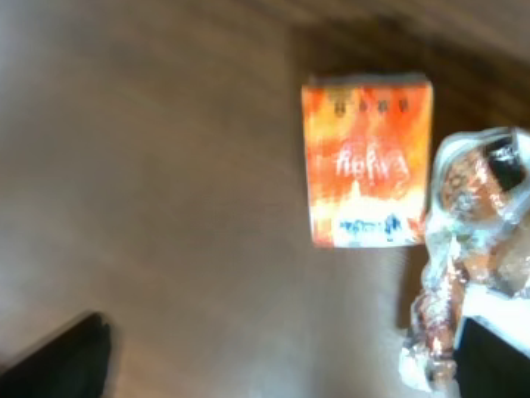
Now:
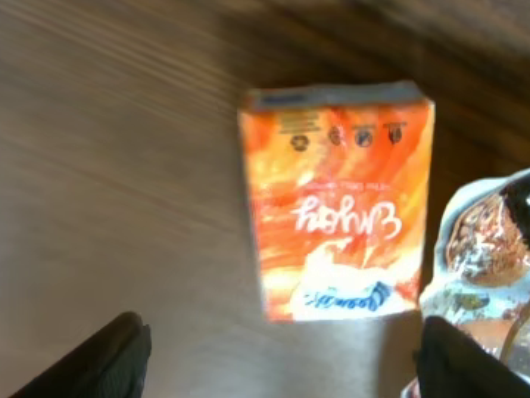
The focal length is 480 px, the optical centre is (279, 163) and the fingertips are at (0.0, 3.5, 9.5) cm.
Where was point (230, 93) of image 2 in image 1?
[296, 79]
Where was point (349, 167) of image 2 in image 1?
[372, 128]
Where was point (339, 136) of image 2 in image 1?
[366, 107]
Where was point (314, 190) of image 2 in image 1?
[349, 145]
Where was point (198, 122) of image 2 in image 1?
[273, 99]
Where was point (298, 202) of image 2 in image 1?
[338, 153]
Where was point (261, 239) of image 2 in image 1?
[311, 180]
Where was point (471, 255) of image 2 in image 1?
[461, 198]
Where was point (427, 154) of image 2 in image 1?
[427, 121]
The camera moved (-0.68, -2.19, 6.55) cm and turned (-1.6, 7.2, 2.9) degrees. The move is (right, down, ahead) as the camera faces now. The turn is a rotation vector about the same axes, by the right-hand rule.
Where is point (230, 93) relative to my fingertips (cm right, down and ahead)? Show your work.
Match in image 1: (296, 79)
Lens distortion: small
Corrected for the turn = (296, 79) rotated by (1.6, -7.2, -2.9) degrees = (231, 66)
Parallax in y = 66 - 93 = -27 px
Pixels from centre = 66 - 163 = -97 px
Depth = (focal length * move down - pixels from centre * move ahead) / parallax = (480 * (-2.19) - (-97) * 6.55) / (-27) = (-1051.2 - (-635.35)) / (-27) = -415.85 / (-27) = 15.4 cm
Right of the camera = (x - centre x) * depth / focal length = (230 - 279) * 15.4 / 480 = -1.6 cm
Down from the camera = (y - centre y) * depth / focal length = (93 - 163) * 15.4 / 480 = -2.2 cm
From the fingertips = (right, down, depth) - fingertips = (-1.6, -2.2, 15.4) - (0.0, 3.5, 9.5) = (-1.6, -5.7, 5.9) cm
Between the fingers? no
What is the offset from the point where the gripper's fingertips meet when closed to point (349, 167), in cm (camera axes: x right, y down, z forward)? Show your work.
Match in image 1: (372, 128)
Lens distortion: small
Corrected for the turn = (372, 128) rotated by (1.6, -7.2, -2.9) degrees = (309, 112)
Parallax in y = 112 - 167 = -55 px
Pixels from centre = 112 - 163 = -51 px
Depth = (focal length * move down - pixels from centre * move ahead) / parallax = (480 * (-2.19) - (-51) * 6.55) / (-55) = (-1051.2 - (-334.05)) / (-55) = -717.15 / (-55) = 13.0 cm
Right of the camera = (x - centre x) * depth / focal length = (349 - 279) * 13.0 / 480 = 1.9 cm
Down from the camera = (y - centre y) * depth / focal length = (167 - 163) * 13.0 / 480 = 0.1 cm
From the fingertips = (right, down, depth) - fingertips = (1.9, 0.1, 13.0) - (0.0, 3.5, 9.5) = (1.9, -3.4, 3.5) cm
Between the fingers? no
